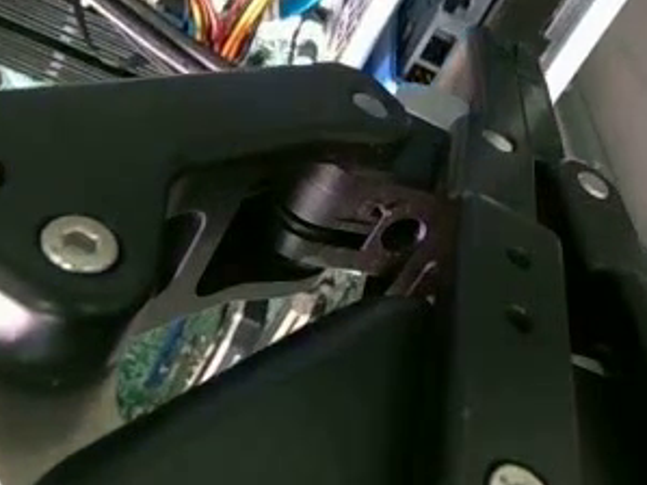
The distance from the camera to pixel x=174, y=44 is 255 millimetres.
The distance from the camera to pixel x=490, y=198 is 104 millimetres.
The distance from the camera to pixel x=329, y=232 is 111 millimetres.
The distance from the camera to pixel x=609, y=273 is 101 millimetres.
